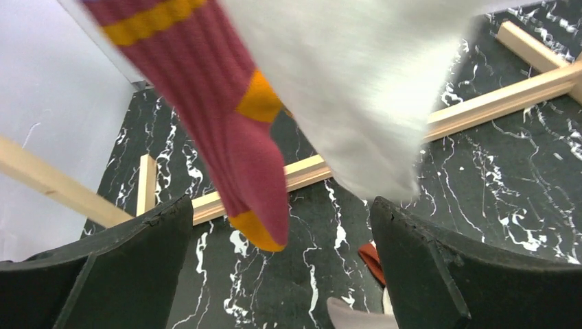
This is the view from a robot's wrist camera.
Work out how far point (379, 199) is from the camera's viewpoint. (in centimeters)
about 13.7 centimeters
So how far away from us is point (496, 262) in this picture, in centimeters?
about 6.6 centimeters
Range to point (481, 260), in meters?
about 0.069 meters
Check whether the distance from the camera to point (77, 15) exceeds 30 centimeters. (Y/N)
Y
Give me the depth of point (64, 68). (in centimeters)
about 49.1 centimeters
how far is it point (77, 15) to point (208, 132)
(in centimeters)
about 52.8 centimeters
